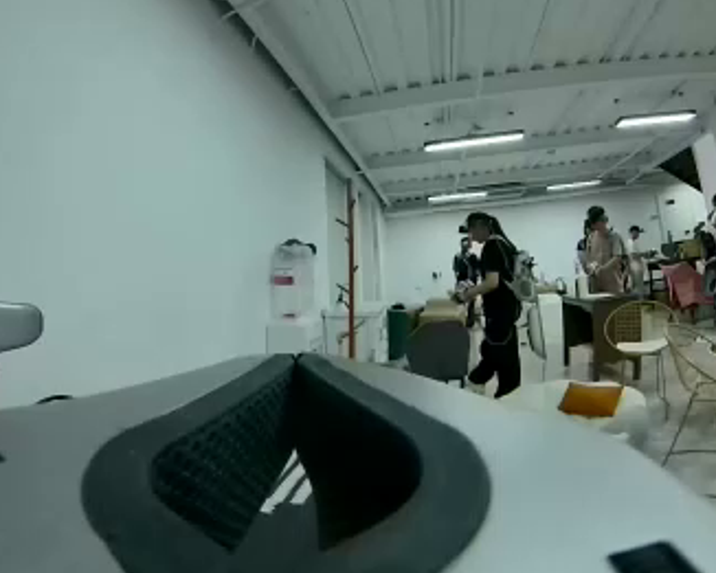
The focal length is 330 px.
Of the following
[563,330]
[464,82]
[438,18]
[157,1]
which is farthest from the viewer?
[563,330]

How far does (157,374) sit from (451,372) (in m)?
1.866

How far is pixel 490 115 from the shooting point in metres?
3.597

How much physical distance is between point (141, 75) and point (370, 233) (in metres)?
4.264

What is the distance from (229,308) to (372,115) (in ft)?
8.054

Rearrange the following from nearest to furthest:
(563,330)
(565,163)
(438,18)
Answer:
1. (438,18)
2. (563,330)
3. (565,163)

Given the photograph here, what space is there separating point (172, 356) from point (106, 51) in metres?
1.283

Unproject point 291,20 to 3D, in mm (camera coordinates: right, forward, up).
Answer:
(-426, 1835, 1887)

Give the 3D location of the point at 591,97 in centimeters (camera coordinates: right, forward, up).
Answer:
(285.5, 316.2, 198.3)

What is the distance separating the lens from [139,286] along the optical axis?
3.625ft

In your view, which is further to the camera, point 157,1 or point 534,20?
point 534,20

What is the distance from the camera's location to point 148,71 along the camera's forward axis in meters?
1.030

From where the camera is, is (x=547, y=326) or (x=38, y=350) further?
(x=547, y=326)

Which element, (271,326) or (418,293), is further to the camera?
(418,293)

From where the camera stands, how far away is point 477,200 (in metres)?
5.202

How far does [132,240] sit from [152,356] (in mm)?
467

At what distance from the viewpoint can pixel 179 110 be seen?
1252mm

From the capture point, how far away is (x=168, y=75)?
3.756 feet

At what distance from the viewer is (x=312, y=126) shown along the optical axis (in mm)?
3191

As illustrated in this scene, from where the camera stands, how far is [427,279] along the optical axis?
5.477 meters

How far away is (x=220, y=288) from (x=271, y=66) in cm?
189.4

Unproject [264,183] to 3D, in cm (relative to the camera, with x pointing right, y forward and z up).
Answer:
(-63.1, 211.1, 69.2)

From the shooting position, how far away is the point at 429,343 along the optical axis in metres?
2.340
